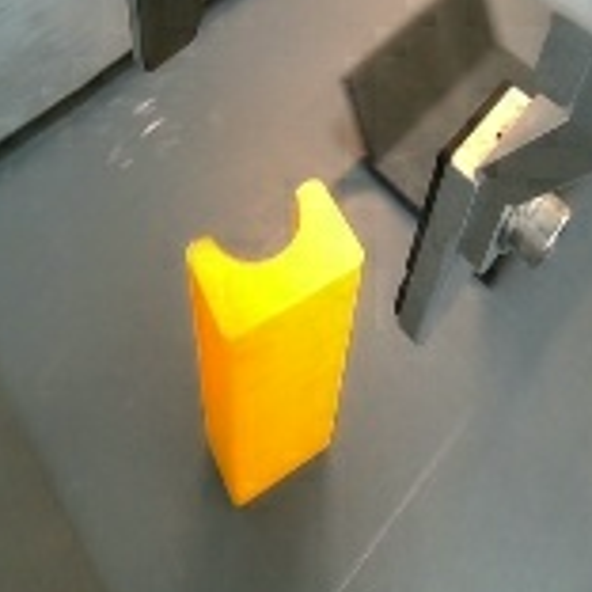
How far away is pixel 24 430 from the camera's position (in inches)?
10.08

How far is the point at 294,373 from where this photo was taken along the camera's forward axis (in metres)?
0.202

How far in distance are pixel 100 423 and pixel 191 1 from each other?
0.170 meters

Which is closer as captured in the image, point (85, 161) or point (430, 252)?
point (430, 252)

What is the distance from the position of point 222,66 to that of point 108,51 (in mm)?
70

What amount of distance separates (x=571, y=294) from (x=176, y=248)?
20.0 cm

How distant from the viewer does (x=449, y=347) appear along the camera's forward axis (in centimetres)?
29.0

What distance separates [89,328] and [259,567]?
0.118 m

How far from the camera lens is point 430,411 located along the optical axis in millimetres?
275

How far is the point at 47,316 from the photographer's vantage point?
0.925ft

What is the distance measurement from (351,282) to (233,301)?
0.038 metres

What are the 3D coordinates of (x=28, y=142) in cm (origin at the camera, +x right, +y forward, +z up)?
(-15.6, 33.2, 6.7)

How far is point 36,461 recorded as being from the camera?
0.809ft

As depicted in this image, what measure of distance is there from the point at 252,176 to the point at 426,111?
10.6 centimetres

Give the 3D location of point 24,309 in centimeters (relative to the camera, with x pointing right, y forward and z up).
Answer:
(-13.4, 28.3, -0.5)

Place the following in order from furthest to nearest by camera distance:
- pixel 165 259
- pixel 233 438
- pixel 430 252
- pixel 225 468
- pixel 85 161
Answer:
1. pixel 85 161
2. pixel 165 259
3. pixel 225 468
4. pixel 233 438
5. pixel 430 252

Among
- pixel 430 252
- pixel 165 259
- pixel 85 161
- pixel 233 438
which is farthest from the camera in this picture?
pixel 85 161

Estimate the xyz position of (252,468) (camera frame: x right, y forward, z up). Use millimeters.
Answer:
(-17, 231, -50)

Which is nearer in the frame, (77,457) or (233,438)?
(233,438)

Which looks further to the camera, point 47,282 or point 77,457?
point 47,282

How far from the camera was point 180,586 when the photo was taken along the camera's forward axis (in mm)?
234

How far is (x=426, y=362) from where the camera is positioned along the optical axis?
286 millimetres

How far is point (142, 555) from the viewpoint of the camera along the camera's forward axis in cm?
23.8
